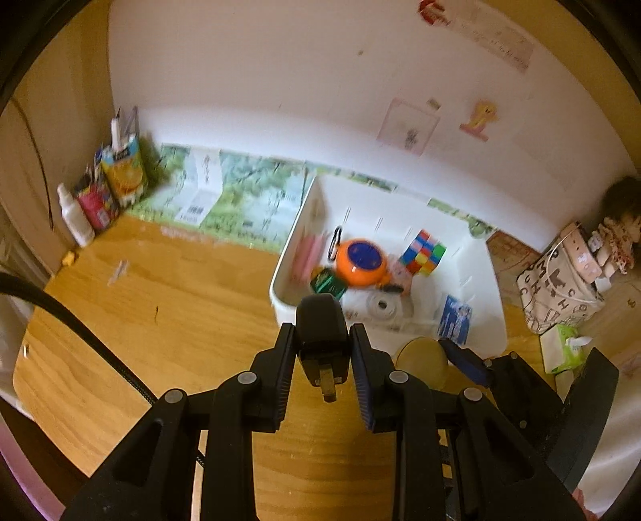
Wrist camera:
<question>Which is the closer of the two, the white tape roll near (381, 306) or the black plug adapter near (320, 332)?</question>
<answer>The black plug adapter</answer>
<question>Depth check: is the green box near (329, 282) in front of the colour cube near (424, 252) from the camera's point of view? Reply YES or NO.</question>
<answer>YES</answer>
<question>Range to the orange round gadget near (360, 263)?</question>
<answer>34.5 cm</answer>
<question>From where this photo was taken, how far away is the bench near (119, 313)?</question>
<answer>26.4 cm</answer>
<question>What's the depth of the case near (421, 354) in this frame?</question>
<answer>17.3 cm</answer>
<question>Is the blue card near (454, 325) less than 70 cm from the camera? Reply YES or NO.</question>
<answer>YES</answer>
